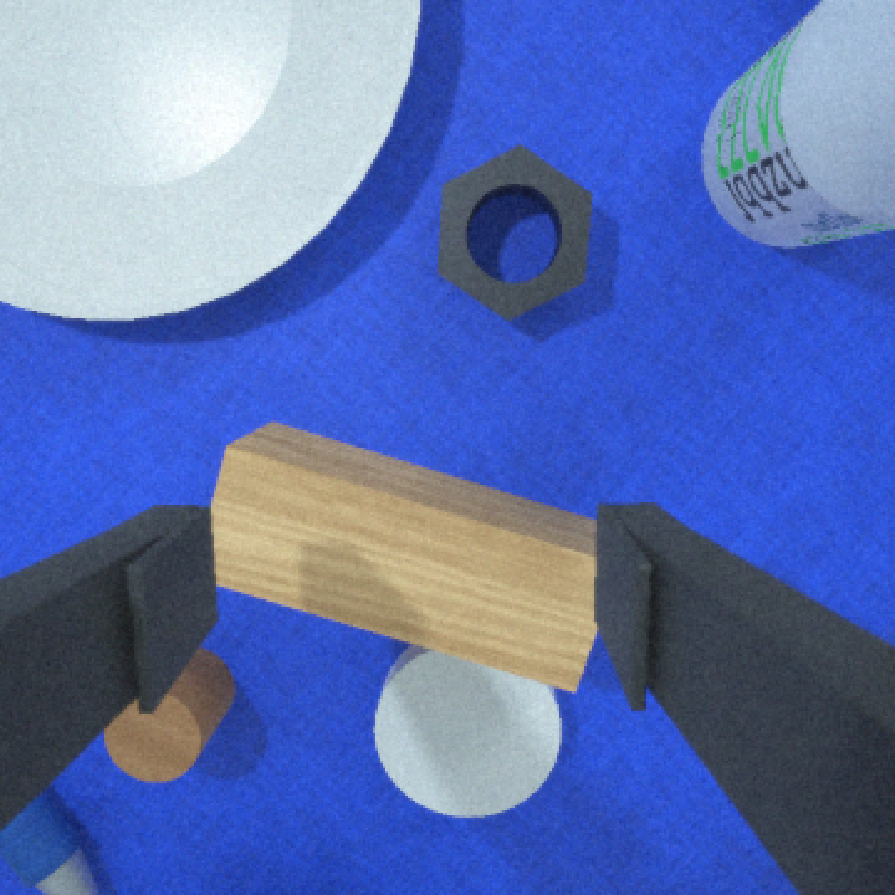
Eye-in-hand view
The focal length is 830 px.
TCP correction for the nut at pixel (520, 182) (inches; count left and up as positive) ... -1.0, +3.1
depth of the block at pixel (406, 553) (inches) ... 8.1
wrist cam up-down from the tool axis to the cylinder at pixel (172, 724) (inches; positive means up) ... -2.6
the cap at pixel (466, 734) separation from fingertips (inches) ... 4.2
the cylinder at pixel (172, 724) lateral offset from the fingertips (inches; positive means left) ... +2.7
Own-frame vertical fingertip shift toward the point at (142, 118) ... up
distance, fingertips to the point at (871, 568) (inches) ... 6.2
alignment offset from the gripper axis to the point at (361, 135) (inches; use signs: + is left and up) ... +0.6, +3.5
